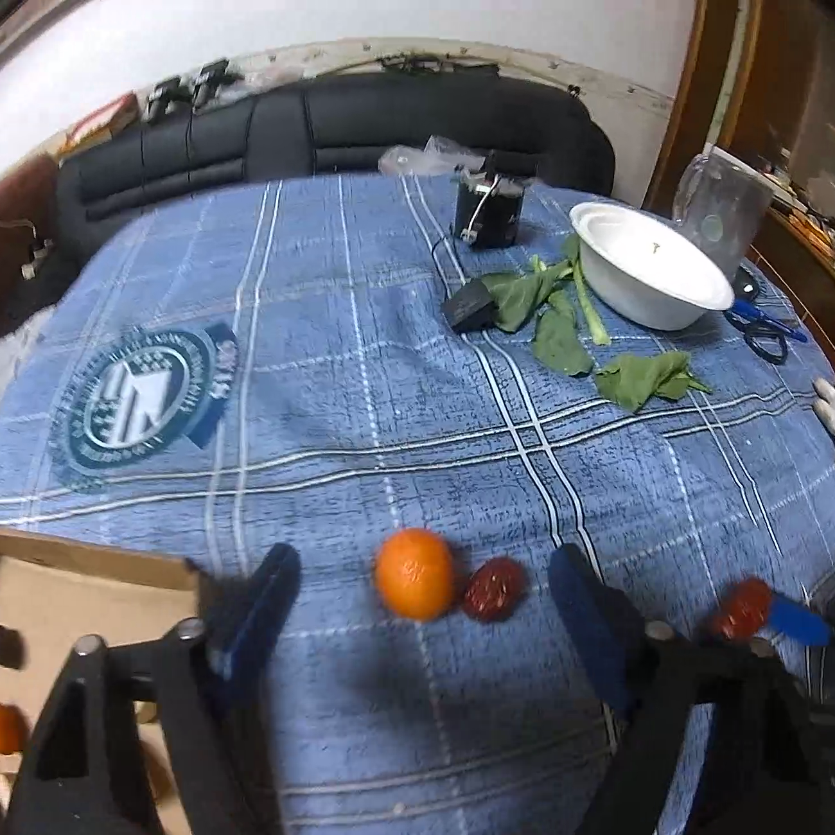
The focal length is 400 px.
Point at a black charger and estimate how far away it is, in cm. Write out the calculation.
Location: (470, 305)
Edge pixels: (447, 322), (492, 297)
Apparent size = sqrt((492 - 447)^2 + (322 - 297)^2) = 51 px
True size: about 3.1 cm
Distance from the camera = focal length * true size / apparent size = 400 * 3.1 / 51 = 24.3 cm
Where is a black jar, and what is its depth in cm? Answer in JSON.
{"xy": [489, 209], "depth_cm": 26.8}
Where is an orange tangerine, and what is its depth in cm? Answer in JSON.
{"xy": [415, 573], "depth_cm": 12.9}
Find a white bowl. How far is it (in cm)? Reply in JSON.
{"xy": [653, 270], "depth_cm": 28.4}
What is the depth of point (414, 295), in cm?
25.5
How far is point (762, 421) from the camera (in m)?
0.21
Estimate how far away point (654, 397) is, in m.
0.22
